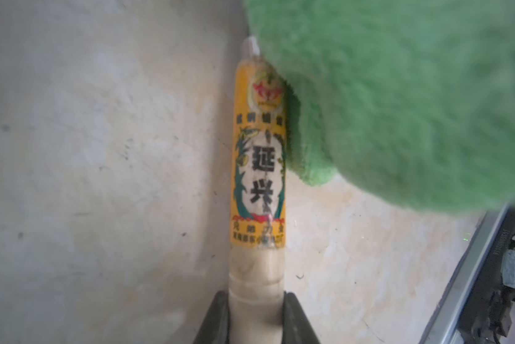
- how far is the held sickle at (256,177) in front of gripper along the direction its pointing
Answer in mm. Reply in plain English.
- The fingertips would draw level with the held sickle at (256,177) after a forward move of 5 mm.
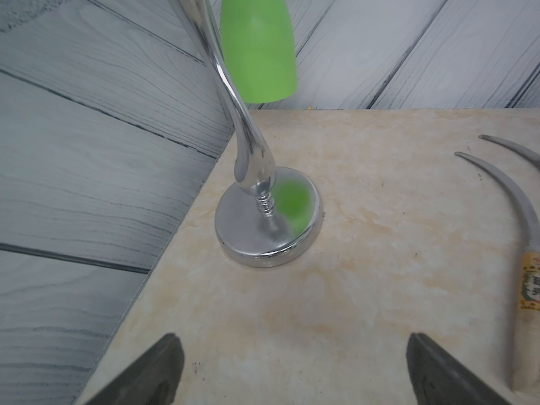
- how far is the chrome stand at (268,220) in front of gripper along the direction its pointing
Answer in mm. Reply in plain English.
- The fingertips would draw level with the chrome stand at (268,220) after a forward move of 188 mm.
